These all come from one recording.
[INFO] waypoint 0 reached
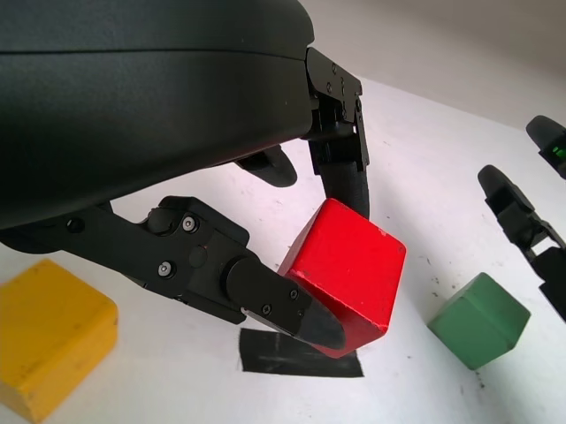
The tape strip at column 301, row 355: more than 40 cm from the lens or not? no
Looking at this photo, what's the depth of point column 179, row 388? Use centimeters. I'd estimate 18.9 cm.
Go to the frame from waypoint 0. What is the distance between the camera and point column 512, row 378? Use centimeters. Estimated at 27.2 cm.
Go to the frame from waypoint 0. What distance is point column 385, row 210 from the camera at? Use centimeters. Around 37.1 cm.
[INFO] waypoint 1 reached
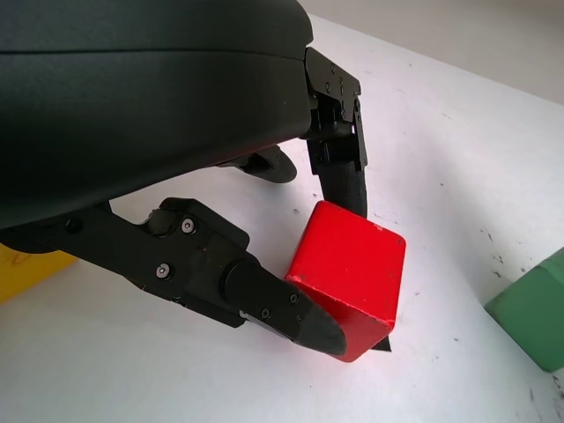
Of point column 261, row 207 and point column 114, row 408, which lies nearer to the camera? Point column 114, row 408 is closest.
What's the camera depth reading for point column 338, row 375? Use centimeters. It's roughly 15.3 cm from the lens.
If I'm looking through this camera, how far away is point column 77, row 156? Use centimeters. Depth: 4.8 cm.
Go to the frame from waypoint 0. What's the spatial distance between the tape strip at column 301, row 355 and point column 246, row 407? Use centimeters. Roughly 4.9 cm in a straight line.
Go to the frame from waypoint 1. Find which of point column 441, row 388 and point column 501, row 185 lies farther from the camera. Probably point column 501, row 185.
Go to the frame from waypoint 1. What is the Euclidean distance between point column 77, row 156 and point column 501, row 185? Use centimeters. Approximately 37.4 cm.
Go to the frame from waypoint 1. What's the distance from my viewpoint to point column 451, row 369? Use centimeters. The depth is 17.5 cm.
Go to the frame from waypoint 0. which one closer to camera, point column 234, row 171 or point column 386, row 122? The nearer one is point column 234, row 171.
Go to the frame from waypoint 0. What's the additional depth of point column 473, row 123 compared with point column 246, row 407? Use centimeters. 45.3 cm.
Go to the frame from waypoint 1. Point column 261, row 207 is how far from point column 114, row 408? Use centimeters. About 12.3 cm, straight-line.
